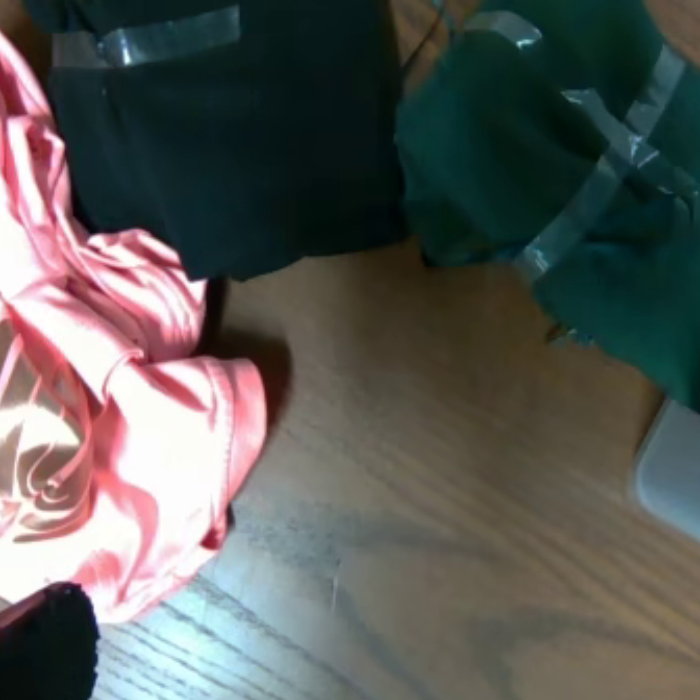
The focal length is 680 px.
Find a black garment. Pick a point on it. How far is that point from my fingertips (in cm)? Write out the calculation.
Where the fingertips would meet: pixel (398, 616), depth ≈ 9.5 cm
Black garment: pixel (234, 157), depth ≈ 24.7 cm
Ahead = object depth - fingertip depth = 24.7 - 9.5 = 15.2 cm
Right of the fingertips ≈ -6.2 cm
Down from the fingertips ≈ -11.4 cm
Straight-line distance = √(ahead² + right² + down²) = √(15.2² + (-6.2)² + (-11.4)²) = 20.0 cm
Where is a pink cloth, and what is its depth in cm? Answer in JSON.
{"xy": [53, 440], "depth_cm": 22.1}
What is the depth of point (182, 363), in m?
0.25
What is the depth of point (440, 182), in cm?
25.4
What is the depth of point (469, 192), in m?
0.25
